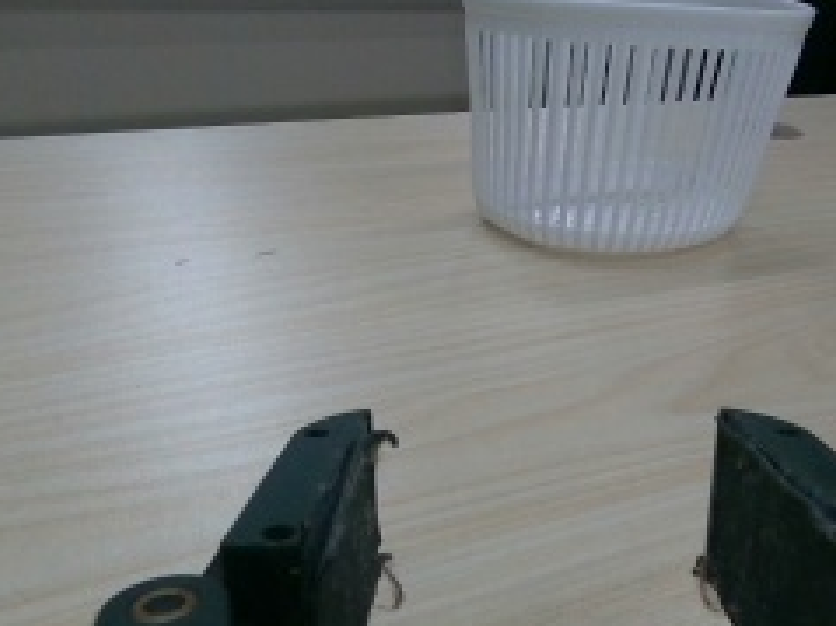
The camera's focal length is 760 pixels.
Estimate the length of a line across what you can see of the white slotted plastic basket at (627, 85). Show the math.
Actual span ~ 12.2 cm
Opposite edges: (473, 122), (774, 122)
Span in the image = 774 - 473 = 301 px
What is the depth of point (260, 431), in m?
0.213
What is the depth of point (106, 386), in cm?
22.7
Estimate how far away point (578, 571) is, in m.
0.176
